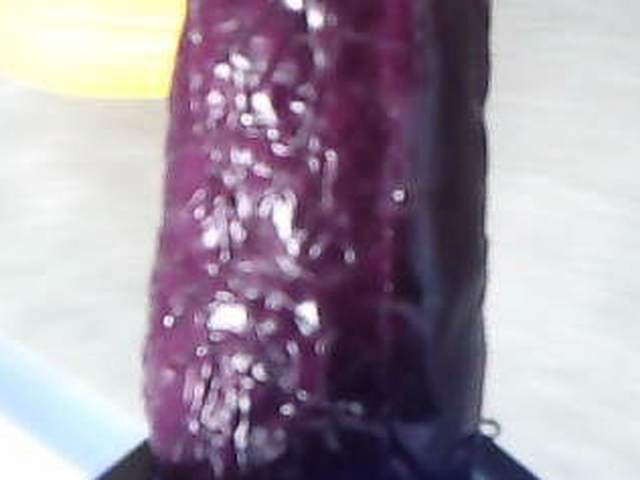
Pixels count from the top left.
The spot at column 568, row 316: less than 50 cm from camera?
yes
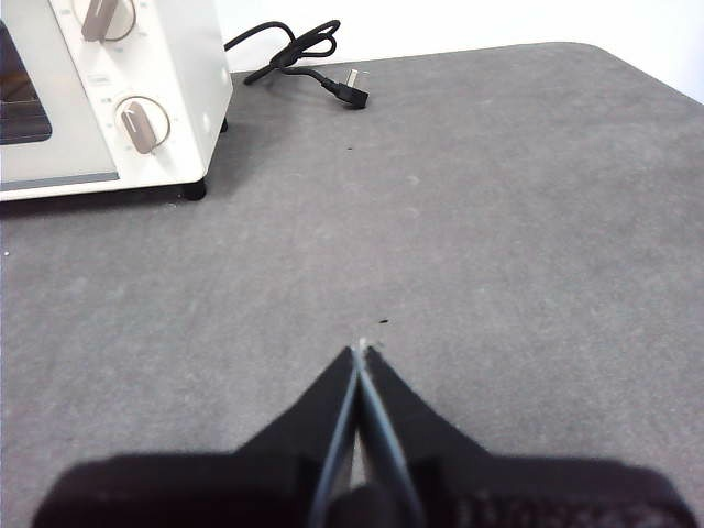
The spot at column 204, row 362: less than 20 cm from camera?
no
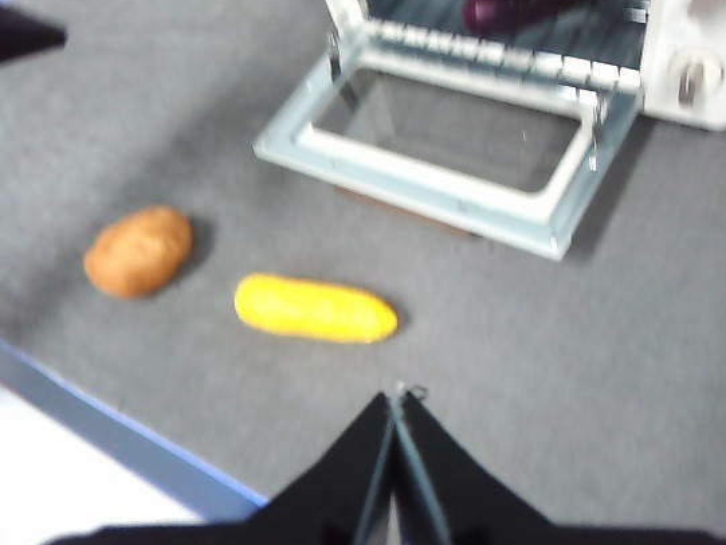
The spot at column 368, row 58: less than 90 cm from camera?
yes
